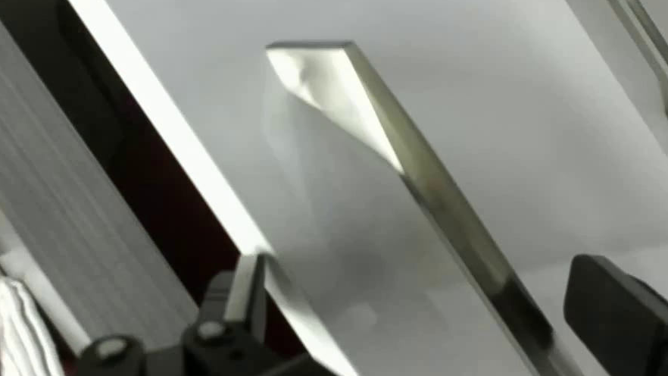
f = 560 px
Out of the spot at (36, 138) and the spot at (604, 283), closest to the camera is the spot at (604, 283).
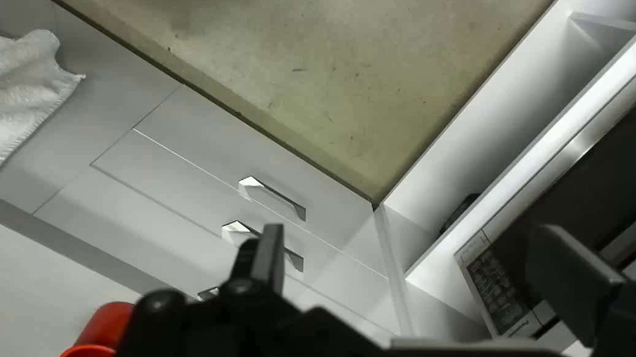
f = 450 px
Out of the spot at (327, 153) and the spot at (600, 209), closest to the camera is the spot at (600, 209).
